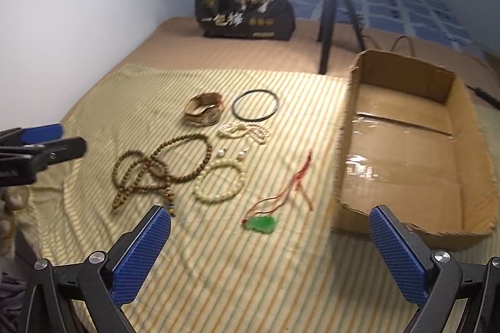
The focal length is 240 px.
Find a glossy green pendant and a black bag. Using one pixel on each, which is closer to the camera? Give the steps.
Glossy green pendant: at (258, 223), depth ≈ 22.8 cm
Black bag: at (239, 8), depth ≈ 46.4 cm
Comparison: 22.8 < 46.4
Closer: glossy green pendant
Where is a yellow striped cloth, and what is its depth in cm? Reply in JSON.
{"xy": [305, 301], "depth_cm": 17.2}
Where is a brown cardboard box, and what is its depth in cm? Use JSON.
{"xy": [413, 152], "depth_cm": 25.4}
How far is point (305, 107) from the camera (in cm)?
33.2
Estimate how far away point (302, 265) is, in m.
0.195
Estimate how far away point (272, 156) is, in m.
0.281
